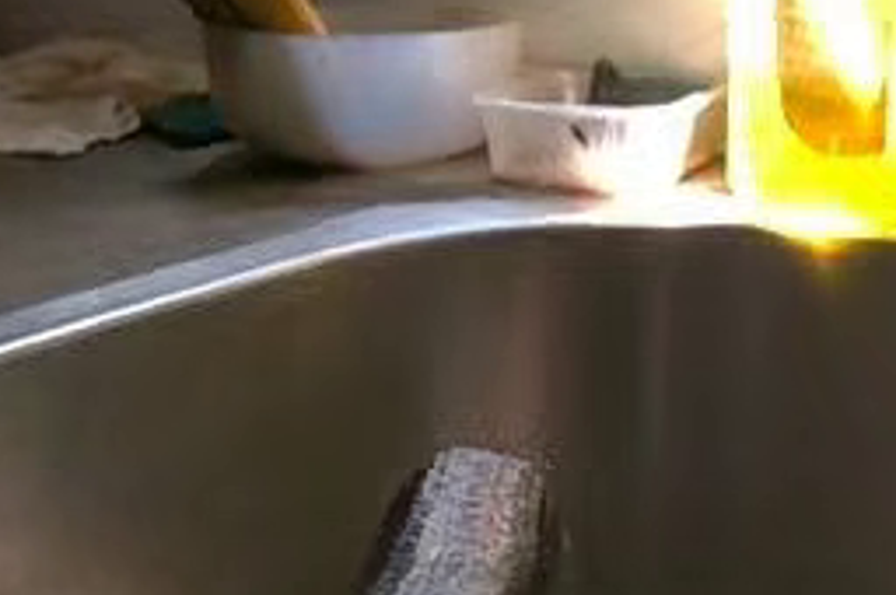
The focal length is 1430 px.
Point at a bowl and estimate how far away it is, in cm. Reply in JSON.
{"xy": [365, 96], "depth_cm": 53.2}
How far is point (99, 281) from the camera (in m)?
0.41
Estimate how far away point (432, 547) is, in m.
0.08
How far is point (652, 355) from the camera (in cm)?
50.0
